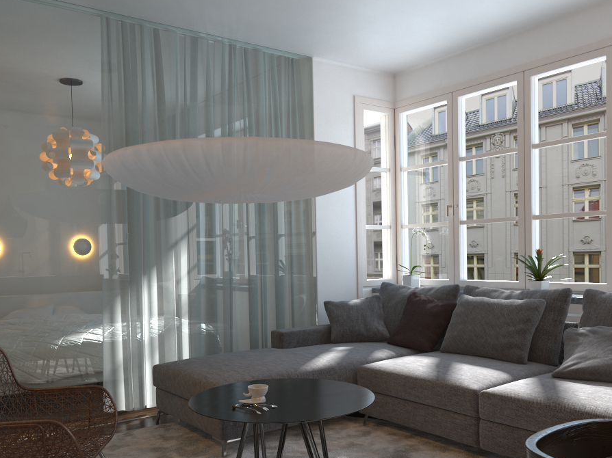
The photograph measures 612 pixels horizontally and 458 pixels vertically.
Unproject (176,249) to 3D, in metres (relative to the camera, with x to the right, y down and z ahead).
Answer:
(-0.94, 0.15, 4.41)

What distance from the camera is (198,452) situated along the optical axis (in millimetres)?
3373

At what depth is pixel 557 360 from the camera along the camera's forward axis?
3598 mm

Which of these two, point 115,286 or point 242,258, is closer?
point 115,286

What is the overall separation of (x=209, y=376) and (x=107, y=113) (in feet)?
6.33

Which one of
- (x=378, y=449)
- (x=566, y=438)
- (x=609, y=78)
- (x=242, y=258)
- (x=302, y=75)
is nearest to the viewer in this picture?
(x=566, y=438)

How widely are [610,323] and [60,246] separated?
3375 mm

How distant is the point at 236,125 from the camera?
4757 millimetres

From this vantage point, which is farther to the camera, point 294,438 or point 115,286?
point 115,286

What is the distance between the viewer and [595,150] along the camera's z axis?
58.2m

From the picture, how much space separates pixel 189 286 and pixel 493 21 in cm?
294

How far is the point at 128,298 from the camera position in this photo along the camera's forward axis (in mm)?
4176

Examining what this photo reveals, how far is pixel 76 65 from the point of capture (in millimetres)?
4073

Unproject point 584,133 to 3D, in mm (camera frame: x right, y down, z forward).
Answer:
(26909, -9161, 59011)

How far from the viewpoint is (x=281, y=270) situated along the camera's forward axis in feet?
16.2

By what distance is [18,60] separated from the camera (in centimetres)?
386

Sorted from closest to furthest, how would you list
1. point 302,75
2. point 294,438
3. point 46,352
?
1. point 294,438
2. point 46,352
3. point 302,75

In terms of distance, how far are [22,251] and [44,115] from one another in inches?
34.7

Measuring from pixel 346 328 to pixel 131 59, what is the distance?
2.47 metres

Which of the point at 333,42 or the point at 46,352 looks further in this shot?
the point at 333,42

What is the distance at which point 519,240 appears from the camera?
463 centimetres

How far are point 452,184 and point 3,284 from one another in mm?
3502

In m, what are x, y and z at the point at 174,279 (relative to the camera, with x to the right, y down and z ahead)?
(-0.95, 0.37, 4.39)
